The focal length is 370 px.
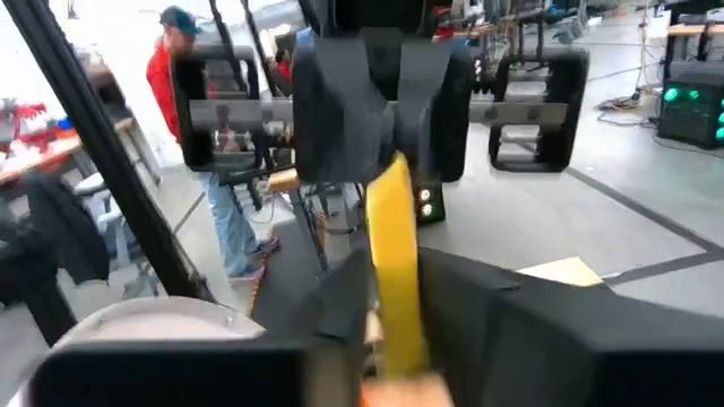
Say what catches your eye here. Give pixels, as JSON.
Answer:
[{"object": "yellow stick", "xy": [389, 170]}]

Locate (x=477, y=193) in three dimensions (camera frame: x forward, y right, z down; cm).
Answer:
(297.1, 95.2, -5.9)

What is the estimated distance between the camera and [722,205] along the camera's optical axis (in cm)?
215.6

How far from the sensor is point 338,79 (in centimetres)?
14.3

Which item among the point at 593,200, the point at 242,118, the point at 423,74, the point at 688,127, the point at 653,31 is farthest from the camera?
the point at 653,31

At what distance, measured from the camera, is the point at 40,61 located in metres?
0.443

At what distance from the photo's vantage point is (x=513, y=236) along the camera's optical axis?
2362mm

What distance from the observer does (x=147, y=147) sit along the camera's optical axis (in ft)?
15.719

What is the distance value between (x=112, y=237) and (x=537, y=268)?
7.620 feet

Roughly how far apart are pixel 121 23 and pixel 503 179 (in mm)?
4507

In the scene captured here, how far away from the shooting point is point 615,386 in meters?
0.036

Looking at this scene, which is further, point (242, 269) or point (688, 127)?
point (688, 127)

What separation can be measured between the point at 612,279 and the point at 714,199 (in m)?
1.037

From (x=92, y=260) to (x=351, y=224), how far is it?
59.96 inches

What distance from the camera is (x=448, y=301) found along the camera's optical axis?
0.245 ft

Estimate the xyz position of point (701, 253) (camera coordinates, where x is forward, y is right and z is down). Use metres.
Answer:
(1.862, 1.745, 0.270)

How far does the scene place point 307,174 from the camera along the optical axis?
0.155 meters

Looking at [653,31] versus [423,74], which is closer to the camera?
[423,74]
